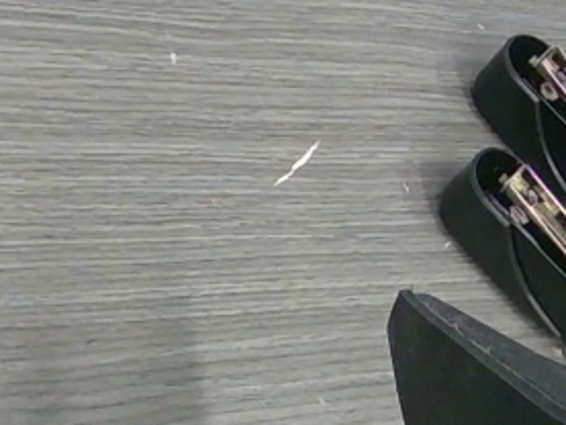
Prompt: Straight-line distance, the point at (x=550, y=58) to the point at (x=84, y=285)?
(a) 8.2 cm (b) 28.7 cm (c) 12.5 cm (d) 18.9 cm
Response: (d) 18.9 cm

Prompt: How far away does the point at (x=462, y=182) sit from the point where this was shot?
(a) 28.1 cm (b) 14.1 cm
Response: (a) 28.1 cm

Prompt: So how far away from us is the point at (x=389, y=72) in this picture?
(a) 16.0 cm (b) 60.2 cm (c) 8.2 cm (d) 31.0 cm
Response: (d) 31.0 cm

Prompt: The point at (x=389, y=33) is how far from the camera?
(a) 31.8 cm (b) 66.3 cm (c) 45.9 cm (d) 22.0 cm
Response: (a) 31.8 cm

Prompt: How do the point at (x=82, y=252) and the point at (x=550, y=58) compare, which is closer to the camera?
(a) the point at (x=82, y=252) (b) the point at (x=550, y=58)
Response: (a) the point at (x=82, y=252)

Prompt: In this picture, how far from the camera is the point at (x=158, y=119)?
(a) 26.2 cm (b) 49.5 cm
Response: (a) 26.2 cm

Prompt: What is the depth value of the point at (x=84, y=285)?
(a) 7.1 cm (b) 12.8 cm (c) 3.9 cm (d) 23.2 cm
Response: (d) 23.2 cm

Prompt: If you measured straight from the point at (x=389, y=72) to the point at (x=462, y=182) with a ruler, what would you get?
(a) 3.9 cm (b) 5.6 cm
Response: (b) 5.6 cm

